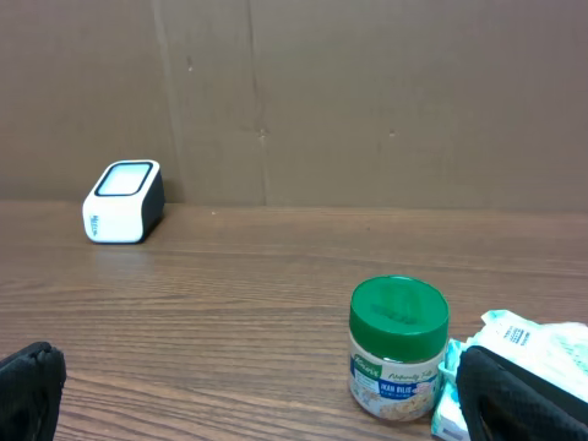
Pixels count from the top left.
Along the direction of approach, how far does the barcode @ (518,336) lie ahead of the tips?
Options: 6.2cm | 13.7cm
13.7cm
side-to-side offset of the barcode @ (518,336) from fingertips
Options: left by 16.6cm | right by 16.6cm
right by 16.6cm
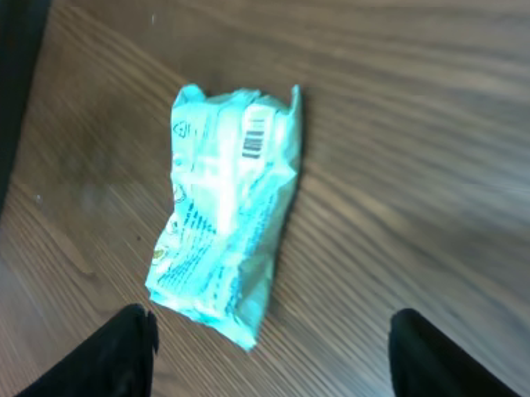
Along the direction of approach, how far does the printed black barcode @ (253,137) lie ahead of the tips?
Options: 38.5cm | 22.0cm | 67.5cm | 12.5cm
12.5cm
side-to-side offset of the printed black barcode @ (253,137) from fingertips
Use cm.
Left by 1.4cm.
